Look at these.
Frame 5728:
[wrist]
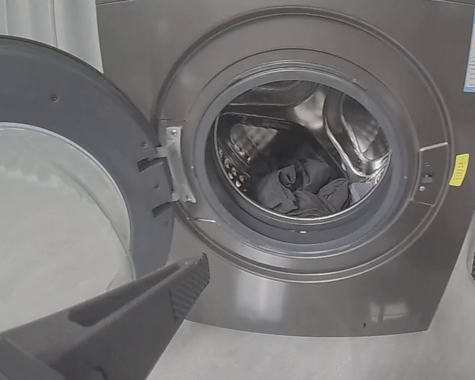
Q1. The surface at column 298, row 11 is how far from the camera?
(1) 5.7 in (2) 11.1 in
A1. (2)

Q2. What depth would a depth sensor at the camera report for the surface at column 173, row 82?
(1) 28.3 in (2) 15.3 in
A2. (2)

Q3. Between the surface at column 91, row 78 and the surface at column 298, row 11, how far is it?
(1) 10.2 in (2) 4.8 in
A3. (1)

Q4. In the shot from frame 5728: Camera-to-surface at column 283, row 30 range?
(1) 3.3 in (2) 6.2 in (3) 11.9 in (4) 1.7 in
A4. (3)

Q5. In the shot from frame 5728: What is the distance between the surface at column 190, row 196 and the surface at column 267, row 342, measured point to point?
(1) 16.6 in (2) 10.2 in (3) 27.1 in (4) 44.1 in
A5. (1)

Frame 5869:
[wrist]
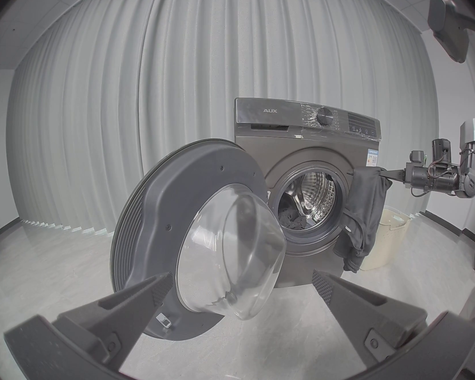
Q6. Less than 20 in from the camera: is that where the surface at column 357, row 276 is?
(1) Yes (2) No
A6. (2)

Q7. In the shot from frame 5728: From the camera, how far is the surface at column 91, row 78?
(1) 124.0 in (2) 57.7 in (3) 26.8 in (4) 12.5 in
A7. (4)

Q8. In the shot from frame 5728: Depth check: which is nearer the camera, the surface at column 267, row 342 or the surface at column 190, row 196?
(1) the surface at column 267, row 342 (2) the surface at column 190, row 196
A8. (2)

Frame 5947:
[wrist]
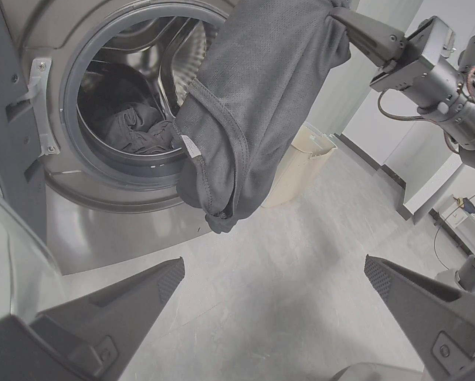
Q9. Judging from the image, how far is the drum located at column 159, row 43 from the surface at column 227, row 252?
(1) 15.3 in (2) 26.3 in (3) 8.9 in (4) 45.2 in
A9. (2)

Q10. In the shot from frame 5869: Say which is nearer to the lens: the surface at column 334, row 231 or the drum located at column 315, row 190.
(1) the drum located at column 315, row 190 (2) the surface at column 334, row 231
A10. (2)

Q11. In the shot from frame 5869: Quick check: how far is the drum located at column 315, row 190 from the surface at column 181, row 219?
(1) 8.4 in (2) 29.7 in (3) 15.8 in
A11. (2)

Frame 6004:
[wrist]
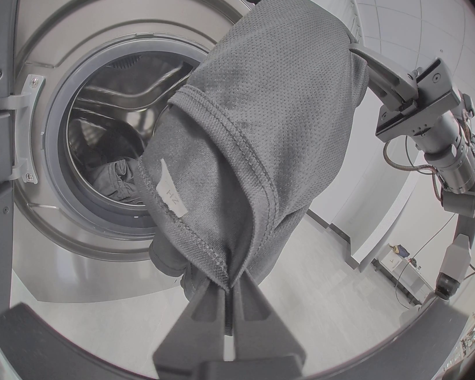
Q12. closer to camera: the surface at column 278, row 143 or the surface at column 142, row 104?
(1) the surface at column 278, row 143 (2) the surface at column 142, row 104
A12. (1)

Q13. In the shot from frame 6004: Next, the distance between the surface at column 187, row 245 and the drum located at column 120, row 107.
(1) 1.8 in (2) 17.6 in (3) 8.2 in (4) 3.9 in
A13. (2)

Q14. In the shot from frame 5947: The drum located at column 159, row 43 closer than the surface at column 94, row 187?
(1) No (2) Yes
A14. (1)

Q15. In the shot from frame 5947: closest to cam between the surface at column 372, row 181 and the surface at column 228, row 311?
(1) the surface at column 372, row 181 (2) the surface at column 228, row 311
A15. (2)

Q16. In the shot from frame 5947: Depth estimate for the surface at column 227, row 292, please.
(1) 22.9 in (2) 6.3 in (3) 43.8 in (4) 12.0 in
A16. (1)

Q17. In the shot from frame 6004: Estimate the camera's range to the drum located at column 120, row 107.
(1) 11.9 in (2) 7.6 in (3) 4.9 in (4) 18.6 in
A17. (1)

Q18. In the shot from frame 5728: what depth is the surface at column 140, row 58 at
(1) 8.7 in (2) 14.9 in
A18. (2)

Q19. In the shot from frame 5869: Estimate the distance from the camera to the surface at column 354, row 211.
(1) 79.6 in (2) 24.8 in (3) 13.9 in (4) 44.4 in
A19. (3)

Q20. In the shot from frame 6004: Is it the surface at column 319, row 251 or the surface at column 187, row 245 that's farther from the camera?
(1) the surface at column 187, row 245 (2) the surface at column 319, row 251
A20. (2)

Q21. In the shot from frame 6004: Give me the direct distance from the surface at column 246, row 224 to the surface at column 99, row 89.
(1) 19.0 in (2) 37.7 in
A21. (1)

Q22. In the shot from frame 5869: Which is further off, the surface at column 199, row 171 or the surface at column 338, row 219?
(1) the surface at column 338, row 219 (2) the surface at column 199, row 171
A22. (1)

